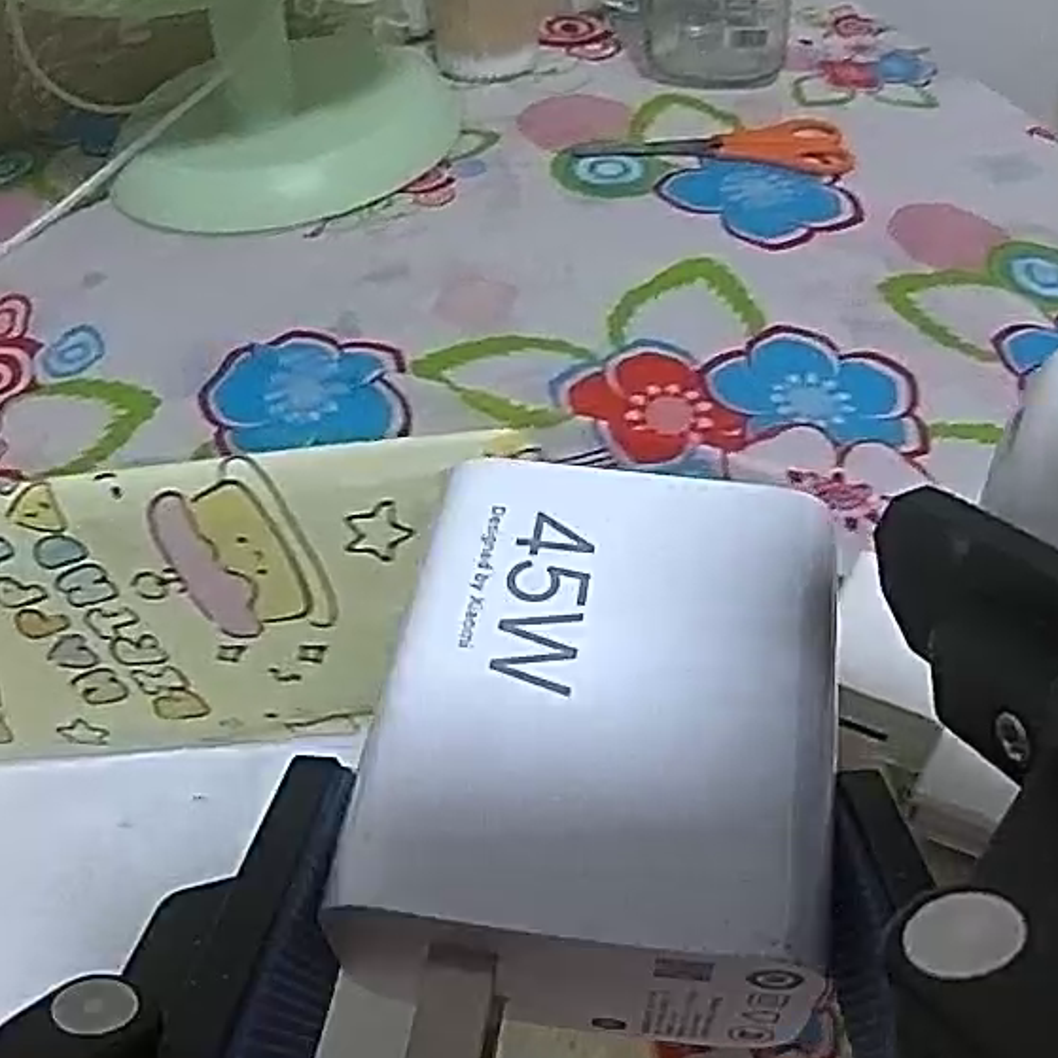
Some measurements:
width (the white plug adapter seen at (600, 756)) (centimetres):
4.3
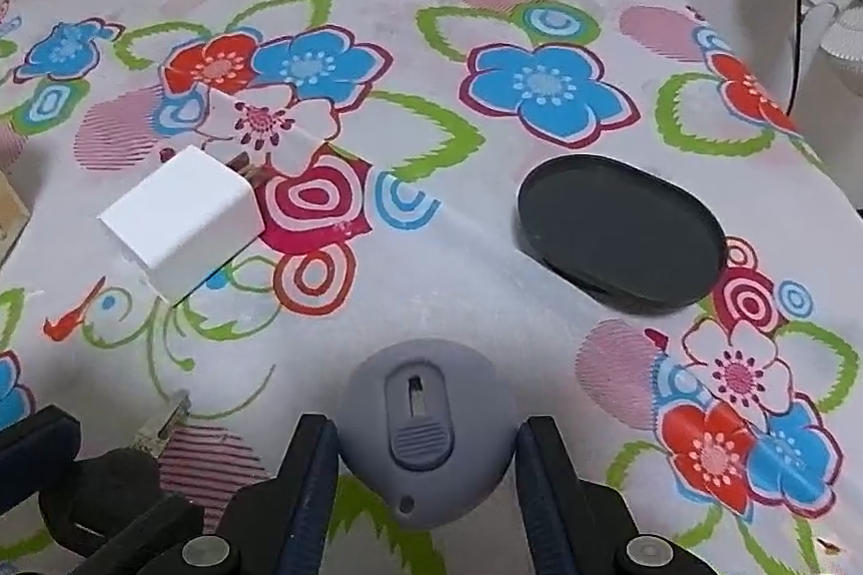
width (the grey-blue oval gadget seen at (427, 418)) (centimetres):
3.7
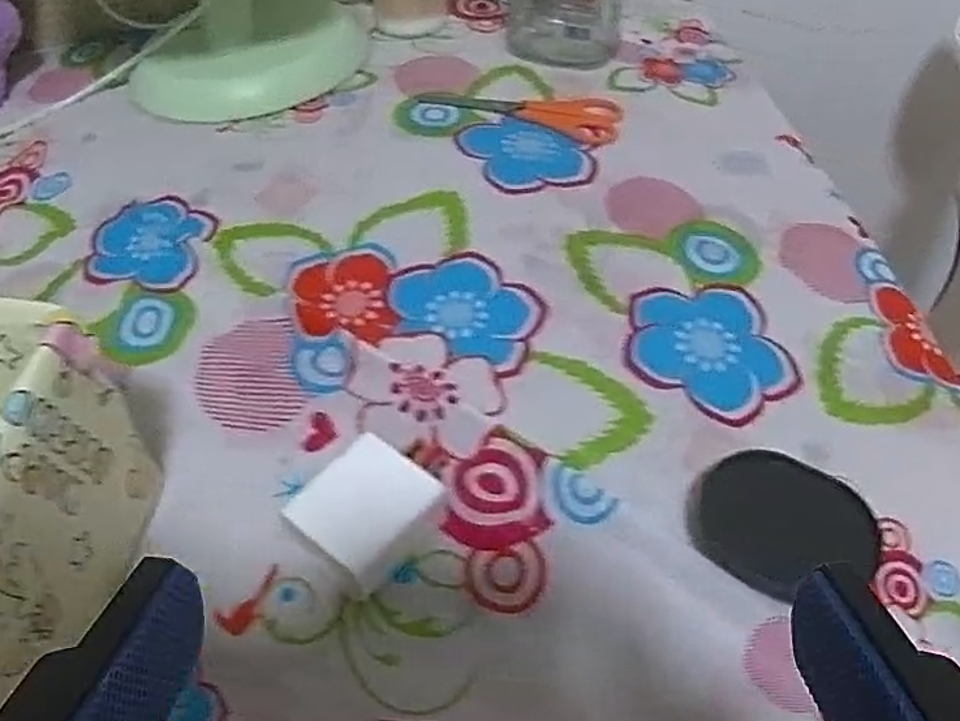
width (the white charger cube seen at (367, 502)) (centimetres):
4.4
